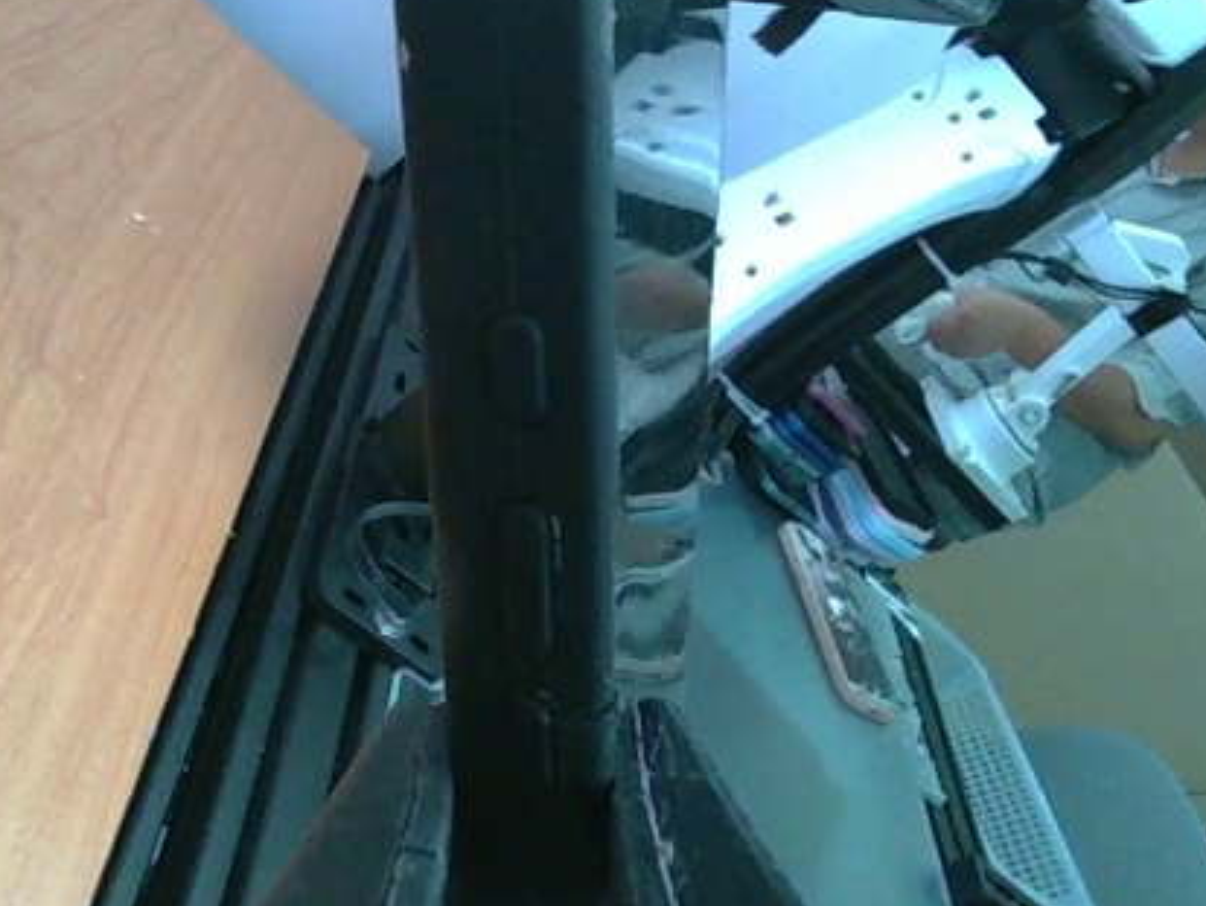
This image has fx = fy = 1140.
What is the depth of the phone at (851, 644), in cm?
84.1
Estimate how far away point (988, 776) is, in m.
1.145
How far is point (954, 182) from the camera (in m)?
0.467
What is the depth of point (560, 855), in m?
0.079
